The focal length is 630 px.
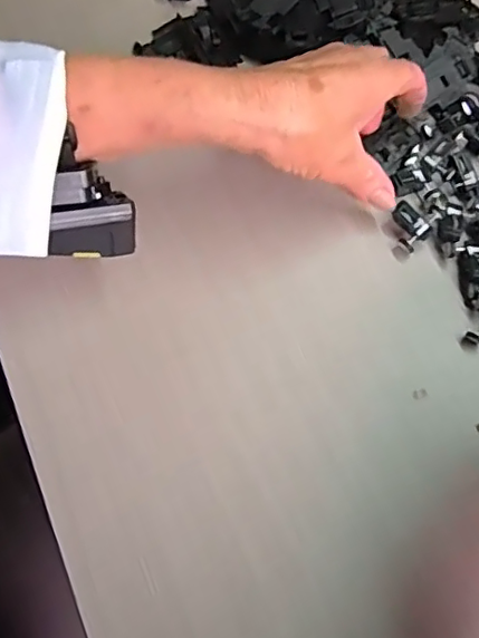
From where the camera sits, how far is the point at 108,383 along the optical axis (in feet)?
1.117

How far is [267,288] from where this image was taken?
34.8 cm

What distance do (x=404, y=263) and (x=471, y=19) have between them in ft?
0.683

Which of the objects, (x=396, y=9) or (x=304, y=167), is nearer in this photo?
(x=304, y=167)

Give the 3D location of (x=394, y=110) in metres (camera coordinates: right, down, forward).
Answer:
(0.102, -0.137, 0.391)

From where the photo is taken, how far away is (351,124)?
0.309 m

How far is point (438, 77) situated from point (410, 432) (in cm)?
23.0

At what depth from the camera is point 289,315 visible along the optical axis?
345 mm

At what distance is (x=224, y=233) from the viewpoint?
0.357m

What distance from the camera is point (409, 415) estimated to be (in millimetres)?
329

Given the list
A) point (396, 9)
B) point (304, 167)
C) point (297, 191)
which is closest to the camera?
point (304, 167)

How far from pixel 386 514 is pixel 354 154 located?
0.609ft

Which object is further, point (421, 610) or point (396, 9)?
point (396, 9)

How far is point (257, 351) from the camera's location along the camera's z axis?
344 mm

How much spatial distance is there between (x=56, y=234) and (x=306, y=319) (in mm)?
137

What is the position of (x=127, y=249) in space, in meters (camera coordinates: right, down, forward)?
(-0.055, -0.037, 0.317)

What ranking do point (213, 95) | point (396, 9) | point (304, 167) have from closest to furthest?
point (213, 95) < point (304, 167) < point (396, 9)

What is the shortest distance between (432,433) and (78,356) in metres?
0.189

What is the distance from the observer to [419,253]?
0.360 m

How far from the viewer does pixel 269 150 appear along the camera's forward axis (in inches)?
11.67

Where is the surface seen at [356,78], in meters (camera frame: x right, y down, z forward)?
(0.060, -0.124, 0.306)

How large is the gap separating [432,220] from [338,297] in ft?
0.252
